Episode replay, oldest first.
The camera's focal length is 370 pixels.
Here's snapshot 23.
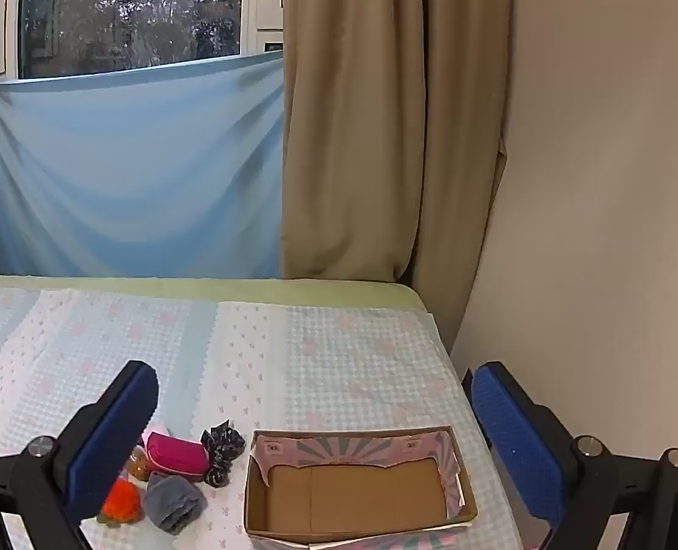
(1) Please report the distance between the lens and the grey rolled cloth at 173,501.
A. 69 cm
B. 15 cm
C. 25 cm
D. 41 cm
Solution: D
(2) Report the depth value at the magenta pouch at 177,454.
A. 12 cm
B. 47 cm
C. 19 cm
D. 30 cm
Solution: B
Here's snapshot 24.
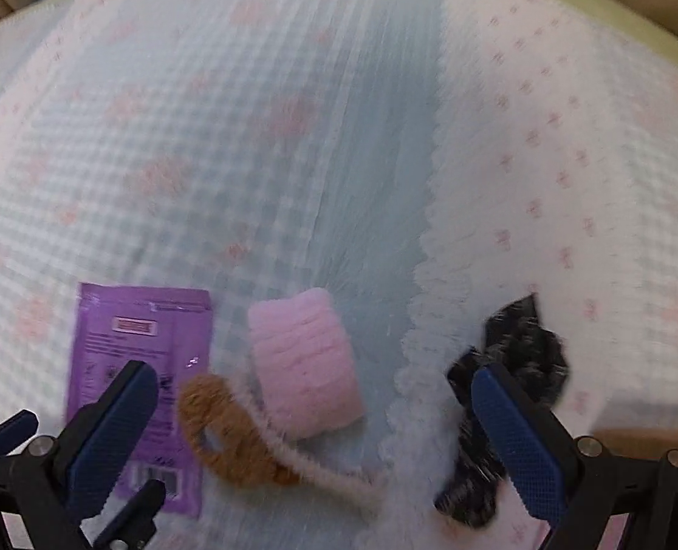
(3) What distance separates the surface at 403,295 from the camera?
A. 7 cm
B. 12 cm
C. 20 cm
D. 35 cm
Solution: C
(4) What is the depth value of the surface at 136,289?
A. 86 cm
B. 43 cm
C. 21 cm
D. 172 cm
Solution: C
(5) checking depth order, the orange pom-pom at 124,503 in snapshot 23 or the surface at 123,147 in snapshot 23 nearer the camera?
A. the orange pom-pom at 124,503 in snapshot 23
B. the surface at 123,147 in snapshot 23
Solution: A
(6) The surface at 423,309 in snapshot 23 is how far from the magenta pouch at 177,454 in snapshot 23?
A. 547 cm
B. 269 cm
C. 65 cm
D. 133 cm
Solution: C
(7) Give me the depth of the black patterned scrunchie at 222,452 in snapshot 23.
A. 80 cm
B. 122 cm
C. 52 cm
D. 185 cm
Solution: C
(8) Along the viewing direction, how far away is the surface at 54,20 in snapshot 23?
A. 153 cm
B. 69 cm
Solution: B
